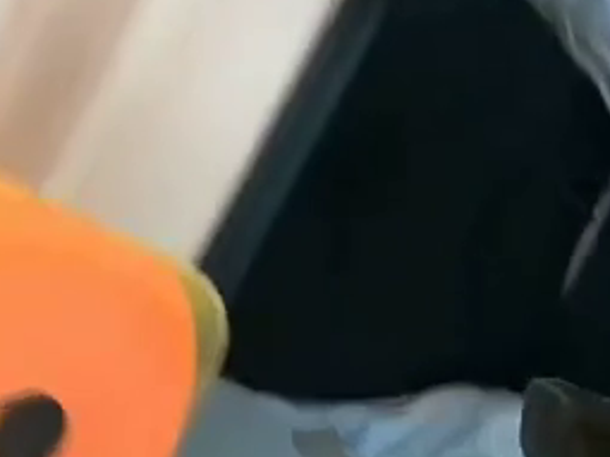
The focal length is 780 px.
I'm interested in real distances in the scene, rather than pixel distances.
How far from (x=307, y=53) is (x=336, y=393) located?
1.359 feet

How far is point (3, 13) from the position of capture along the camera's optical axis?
20.0cm

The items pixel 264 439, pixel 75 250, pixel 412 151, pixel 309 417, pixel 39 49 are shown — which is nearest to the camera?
pixel 75 250

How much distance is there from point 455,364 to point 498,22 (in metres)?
0.266

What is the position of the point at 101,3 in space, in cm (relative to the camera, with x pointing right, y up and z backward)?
(-5.8, 6.4, -21.7)

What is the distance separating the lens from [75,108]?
0.721ft

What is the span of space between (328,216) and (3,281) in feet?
1.527

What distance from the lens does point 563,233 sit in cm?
64.3

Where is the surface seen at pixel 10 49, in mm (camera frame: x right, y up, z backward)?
(-80, 49, -203)

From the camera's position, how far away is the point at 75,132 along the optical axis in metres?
0.221

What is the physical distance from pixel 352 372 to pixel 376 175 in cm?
15.6

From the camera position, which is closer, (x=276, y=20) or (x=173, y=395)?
(x=173, y=395)

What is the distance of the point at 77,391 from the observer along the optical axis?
0.144 meters

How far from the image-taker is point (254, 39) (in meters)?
0.255

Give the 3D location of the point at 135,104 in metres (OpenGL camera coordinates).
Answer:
(-0.052, 0.038, -0.232)

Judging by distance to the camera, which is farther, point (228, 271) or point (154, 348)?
point (228, 271)

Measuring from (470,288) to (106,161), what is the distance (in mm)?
437

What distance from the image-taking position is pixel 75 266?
0.464ft

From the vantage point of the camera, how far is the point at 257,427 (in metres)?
1.450

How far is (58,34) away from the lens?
21.1 cm

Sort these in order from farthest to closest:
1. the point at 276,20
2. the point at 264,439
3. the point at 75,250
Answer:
the point at 264,439, the point at 276,20, the point at 75,250

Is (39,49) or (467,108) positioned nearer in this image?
(39,49)

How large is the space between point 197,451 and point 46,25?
1260 millimetres
